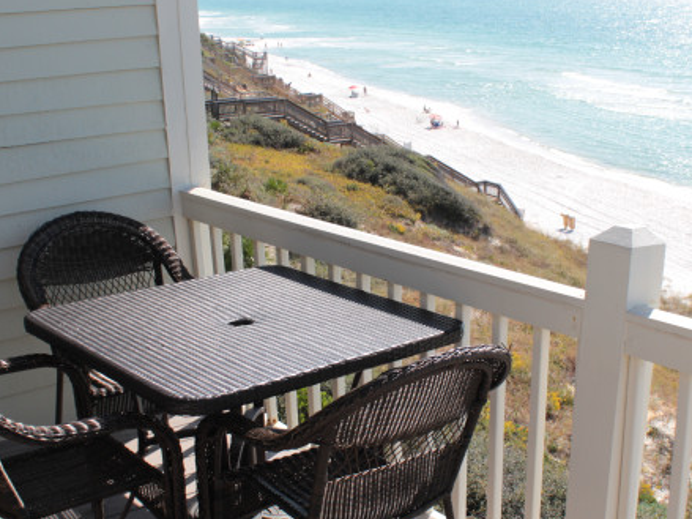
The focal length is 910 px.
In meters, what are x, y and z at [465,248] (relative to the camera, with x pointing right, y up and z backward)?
(2.26, 0.21, -17.14)

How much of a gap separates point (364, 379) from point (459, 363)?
3.68ft

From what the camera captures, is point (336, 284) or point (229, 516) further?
point (336, 284)

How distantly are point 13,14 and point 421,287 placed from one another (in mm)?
1814

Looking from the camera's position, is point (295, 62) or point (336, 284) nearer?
point (336, 284)

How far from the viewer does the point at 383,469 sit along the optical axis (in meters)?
2.04

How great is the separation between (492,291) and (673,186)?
26052 mm

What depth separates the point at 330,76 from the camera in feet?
164

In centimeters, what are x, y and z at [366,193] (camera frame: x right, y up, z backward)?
(42, 134, -1857)

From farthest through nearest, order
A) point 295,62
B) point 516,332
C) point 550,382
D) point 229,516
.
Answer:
point 295,62
point 516,332
point 550,382
point 229,516

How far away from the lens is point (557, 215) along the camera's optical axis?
73.7ft

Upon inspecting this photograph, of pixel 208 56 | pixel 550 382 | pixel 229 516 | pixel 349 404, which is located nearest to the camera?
pixel 349 404

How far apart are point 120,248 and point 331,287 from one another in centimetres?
105

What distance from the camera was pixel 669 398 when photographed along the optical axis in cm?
1010

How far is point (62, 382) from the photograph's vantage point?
3.04 m

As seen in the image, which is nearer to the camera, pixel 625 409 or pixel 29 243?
pixel 625 409

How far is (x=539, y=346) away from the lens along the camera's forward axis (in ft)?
7.66

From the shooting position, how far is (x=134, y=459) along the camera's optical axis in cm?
240

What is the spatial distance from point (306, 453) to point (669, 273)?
1711 centimetres

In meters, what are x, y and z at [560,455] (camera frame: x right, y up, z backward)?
(1.86, -1.70, -7.85)

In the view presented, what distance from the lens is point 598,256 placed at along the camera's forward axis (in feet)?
6.80

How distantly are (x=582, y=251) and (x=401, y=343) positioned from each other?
57.4ft

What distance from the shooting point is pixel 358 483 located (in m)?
2.03
